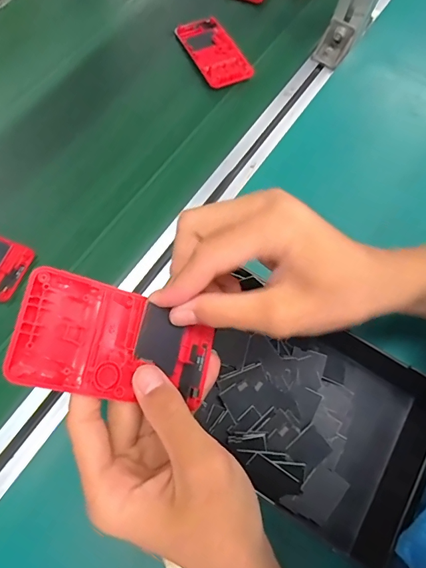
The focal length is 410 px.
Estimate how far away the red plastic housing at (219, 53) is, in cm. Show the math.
Endpoints: (193, 21), (235, 84)
True size ≈ 10.1 cm
Size in pixels = sqrt((235 - 193)^2 + (84 - 21)^2) = 76 px
Depth = focal length * true size / size in pixels = 410 * 10.1 / 76 = 54.5 cm
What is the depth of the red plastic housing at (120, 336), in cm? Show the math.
Endpoints: (15, 321), (207, 369)
True size ≈ 11.5 cm
Size in pixels = sqrt((207 - 15)^2 + (369 - 321)^2) = 198 px
Depth = focal length * true size / size in pixels = 410 * 11.5 / 198 = 23.8 cm
